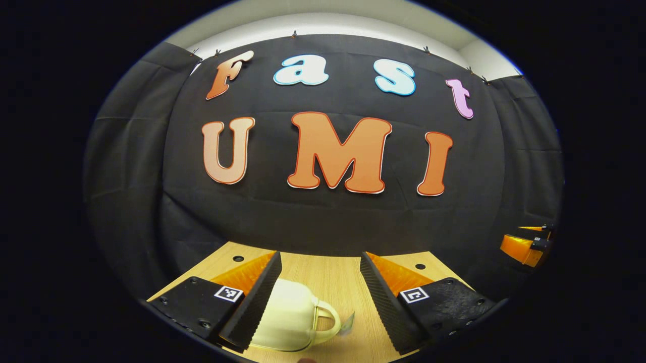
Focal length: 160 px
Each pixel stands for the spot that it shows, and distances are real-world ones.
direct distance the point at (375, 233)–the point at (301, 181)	0.420 m
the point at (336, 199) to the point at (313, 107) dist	0.425 m
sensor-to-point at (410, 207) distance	0.625 m
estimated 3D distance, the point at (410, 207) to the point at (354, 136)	0.415 m
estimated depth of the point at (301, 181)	0.618 m
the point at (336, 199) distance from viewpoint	0.640 m
